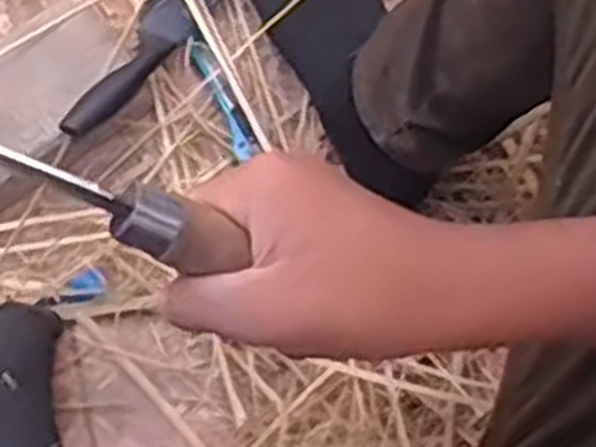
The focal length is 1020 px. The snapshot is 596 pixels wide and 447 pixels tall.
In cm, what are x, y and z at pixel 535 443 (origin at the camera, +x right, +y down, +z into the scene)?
(10.9, 10.2, 48.8)

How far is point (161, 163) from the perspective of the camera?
0.815 metres

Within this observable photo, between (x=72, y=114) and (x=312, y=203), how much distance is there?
1.395 ft

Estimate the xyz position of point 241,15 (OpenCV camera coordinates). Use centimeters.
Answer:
(-4.8, -17.7, 86.1)

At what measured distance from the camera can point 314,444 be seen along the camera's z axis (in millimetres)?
760

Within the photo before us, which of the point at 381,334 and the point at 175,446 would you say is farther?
the point at 175,446

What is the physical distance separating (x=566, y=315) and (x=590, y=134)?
0.403 feet

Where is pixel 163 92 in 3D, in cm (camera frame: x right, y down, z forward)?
(-11.2, -10.9, 84.1)

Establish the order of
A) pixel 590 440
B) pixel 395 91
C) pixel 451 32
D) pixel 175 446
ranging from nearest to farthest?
pixel 590 440 → pixel 451 32 → pixel 395 91 → pixel 175 446

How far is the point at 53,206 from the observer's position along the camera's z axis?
31.86 inches

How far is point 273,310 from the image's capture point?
37.0cm

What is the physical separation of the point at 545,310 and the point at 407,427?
1.386 feet

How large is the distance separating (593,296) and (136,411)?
48.9cm

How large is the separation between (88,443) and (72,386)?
0.045 m

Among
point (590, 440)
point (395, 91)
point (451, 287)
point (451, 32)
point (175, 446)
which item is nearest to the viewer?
point (451, 287)

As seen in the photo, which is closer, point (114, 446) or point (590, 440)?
point (590, 440)

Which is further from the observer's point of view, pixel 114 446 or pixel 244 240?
pixel 114 446

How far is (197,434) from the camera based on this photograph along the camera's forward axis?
0.782 m

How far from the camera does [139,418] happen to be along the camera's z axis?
2.583 feet

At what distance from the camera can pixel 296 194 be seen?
37.6 cm

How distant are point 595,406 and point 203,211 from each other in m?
0.213

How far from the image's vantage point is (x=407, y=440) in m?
0.767

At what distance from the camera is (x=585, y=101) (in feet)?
1.511
